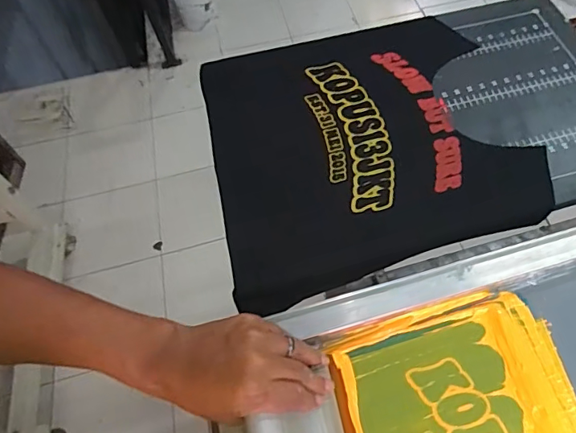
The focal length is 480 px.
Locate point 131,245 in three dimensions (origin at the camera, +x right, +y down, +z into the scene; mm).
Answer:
(-462, 85, 1557)

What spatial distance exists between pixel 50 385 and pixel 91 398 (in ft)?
0.381

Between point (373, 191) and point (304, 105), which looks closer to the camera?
point (373, 191)

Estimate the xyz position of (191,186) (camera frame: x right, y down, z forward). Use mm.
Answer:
(-304, -102, 1633)

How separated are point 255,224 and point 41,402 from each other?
102.6 cm

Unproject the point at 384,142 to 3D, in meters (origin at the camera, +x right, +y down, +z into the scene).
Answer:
(0.131, -0.101, 0.629)

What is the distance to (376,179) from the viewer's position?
0.601m

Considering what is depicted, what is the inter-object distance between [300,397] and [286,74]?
48.5 centimetres

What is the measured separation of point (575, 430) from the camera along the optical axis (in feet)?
1.383

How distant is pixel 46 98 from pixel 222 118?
4.887 ft

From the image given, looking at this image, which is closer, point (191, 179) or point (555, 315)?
point (555, 315)

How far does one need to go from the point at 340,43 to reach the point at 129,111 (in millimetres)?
1317

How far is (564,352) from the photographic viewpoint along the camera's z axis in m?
0.461

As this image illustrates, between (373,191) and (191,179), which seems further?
(191,179)

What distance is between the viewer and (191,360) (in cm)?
40.1

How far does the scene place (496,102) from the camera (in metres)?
0.639

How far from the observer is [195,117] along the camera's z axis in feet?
5.880

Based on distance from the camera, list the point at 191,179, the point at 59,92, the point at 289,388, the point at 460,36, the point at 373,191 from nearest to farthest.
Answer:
the point at 289,388
the point at 373,191
the point at 460,36
the point at 191,179
the point at 59,92

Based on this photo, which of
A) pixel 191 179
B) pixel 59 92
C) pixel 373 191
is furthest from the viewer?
pixel 59 92

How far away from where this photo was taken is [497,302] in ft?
1.621

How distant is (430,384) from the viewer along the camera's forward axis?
0.470 metres

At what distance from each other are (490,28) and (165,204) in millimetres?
1189

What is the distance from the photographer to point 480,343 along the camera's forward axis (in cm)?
47.8
